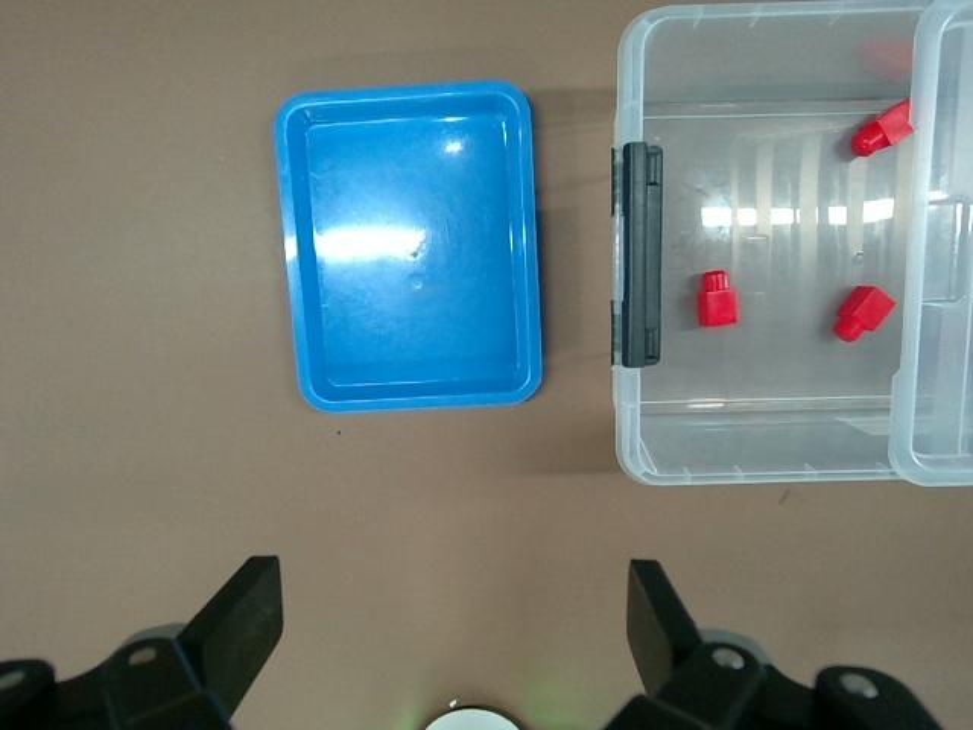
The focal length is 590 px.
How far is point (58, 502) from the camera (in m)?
0.691
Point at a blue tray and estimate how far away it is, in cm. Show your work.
Pixel: (406, 183)
Edges: (401, 89), (417, 406)
Span in pixels = √((417 − 401)² + (406 − 89)²) = 317 px
Actual span ≈ 32.7 cm
Distance = focal length × actual span / span in pixels = 590 × 32.7 / 317 = 60.9 cm
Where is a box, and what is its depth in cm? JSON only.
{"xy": [745, 99], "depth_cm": 60.9}
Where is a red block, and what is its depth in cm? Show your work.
Pixel: (867, 307)
Edges: (844, 301), (876, 327)
Span in pixels = √((876 − 844)² + (327 − 301)²) = 41 px
Actual span ≈ 4.1 cm
Distance = focal length × actual span / span in pixels = 590 × 4.1 / 41 = 59.0 cm
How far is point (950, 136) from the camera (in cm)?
46.3
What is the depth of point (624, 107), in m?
0.464
